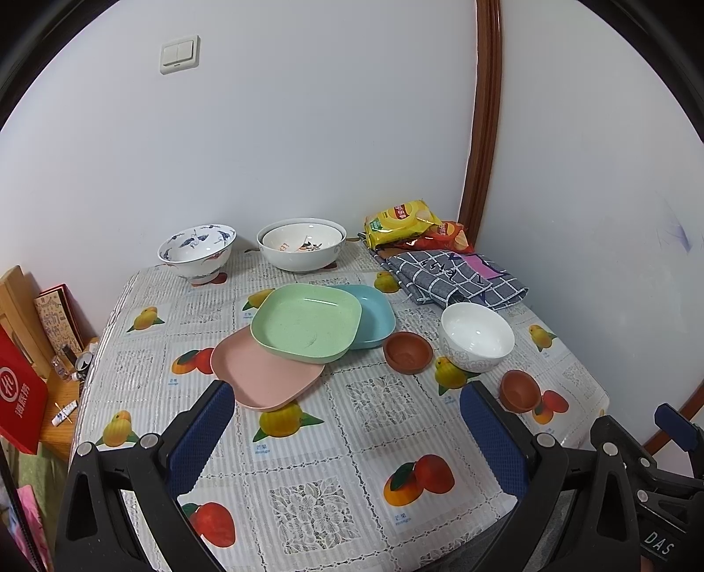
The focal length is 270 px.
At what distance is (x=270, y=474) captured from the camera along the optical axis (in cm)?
24.4

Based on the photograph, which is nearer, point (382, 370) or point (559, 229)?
point (382, 370)

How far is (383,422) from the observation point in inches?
12.03

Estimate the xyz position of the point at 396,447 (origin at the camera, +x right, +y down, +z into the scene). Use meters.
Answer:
(0.056, 0.163, 0.279)

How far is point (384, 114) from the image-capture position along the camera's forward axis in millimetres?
549

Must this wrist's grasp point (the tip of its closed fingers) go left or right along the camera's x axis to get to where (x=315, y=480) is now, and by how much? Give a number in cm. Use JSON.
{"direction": "left", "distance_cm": 3.4}

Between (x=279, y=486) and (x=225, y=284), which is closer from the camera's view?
(x=279, y=486)

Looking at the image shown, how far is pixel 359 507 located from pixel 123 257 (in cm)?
74.4

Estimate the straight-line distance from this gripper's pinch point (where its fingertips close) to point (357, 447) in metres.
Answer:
0.195

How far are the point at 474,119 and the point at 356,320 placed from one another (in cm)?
72.2

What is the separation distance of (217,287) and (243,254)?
143mm

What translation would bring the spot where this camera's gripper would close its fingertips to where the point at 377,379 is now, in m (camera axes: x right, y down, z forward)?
(0.041, 0.065, 0.229)

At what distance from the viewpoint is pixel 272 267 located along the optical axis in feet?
1.895

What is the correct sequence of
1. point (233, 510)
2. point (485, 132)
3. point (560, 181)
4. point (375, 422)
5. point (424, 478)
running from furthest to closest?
point (485, 132), point (560, 181), point (375, 422), point (424, 478), point (233, 510)

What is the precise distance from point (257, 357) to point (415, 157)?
635 mm

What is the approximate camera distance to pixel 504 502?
0.210m

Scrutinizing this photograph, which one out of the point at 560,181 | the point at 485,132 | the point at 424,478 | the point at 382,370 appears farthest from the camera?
the point at 485,132

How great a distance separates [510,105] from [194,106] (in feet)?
2.647

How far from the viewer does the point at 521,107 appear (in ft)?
1.530

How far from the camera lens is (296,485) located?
238 millimetres

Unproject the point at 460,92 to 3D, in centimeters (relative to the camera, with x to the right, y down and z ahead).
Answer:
(32.1, -61.1, 54.4)

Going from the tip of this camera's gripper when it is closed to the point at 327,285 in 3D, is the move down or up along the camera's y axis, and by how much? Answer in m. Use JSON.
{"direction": "up", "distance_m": 0.074}

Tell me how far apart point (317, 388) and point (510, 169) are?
2.435 ft

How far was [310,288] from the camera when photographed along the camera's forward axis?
41.9 centimetres

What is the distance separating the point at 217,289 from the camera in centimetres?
49.9

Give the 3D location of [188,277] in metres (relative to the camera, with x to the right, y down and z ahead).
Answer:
(-0.318, -0.057, 0.474)

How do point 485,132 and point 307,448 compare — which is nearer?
point 307,448
